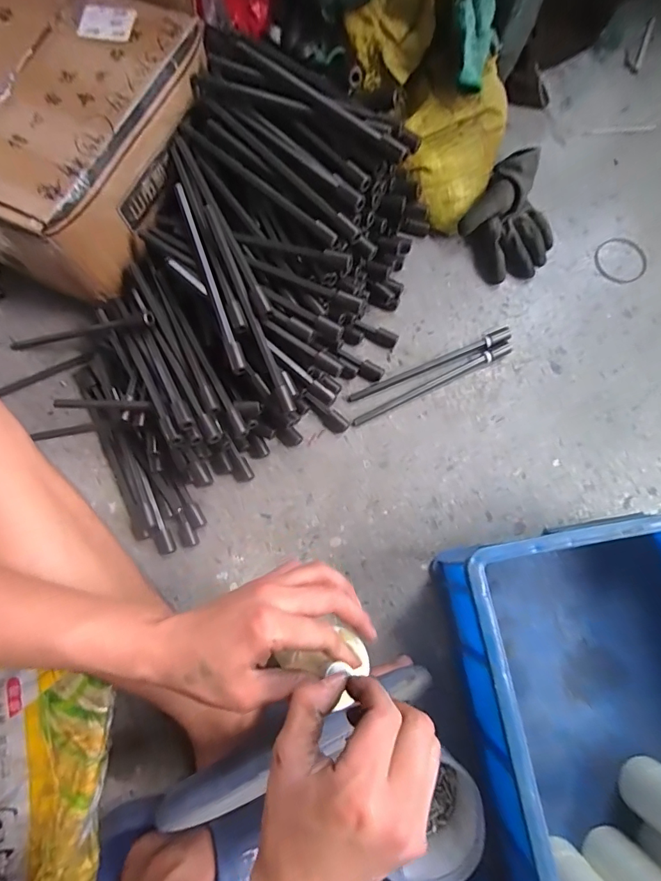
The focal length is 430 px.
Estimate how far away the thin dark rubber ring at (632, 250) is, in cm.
61.8
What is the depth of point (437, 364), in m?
0.571
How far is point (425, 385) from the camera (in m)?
0.569
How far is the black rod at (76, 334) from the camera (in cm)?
54.6
